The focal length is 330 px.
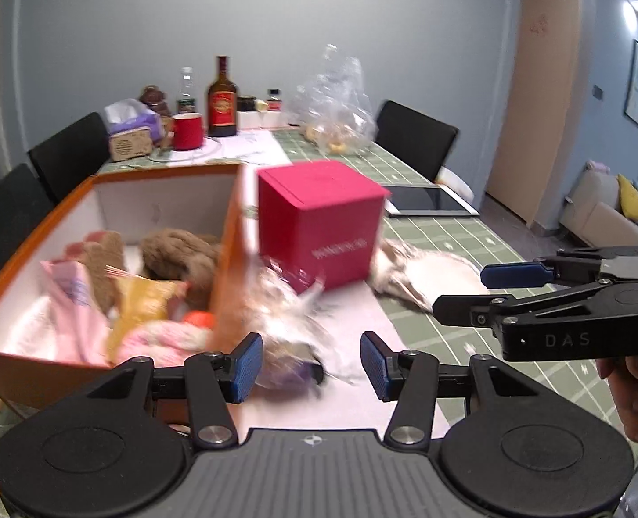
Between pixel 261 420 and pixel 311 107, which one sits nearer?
pixel 261 420

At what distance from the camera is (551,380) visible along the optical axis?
0.283m

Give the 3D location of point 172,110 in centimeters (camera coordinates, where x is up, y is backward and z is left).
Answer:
(51.0, -95.7, 49.6)

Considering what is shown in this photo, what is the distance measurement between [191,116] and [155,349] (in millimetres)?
762

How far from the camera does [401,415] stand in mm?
66

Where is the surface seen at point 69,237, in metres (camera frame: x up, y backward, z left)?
(0.026, -0.298, 0.288)

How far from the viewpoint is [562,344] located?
99mm

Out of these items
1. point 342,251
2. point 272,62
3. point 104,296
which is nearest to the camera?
point 104,296

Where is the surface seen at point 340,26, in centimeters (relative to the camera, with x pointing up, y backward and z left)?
(82.9, -95.1, -8.1)

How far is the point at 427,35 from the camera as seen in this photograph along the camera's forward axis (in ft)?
3.438

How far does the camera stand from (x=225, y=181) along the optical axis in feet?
1.263

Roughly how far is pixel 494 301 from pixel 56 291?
33.7 cm

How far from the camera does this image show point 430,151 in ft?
2.608

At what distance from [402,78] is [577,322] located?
1.305 metres

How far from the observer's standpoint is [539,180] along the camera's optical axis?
2127 mm

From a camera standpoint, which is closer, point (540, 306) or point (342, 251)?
point (540, 306)

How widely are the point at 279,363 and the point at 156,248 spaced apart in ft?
0.636

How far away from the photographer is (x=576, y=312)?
10.4 centimetres

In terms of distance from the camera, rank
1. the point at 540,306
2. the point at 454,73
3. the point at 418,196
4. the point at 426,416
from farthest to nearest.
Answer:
the point at 454,73
the point at 418,196
the point at 540,306
the point at 426,416

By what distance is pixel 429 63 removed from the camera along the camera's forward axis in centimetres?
112.8

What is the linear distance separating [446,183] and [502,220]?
1.578m

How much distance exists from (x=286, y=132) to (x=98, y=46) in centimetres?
74.2

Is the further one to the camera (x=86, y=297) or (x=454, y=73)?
(x=454, y=73)
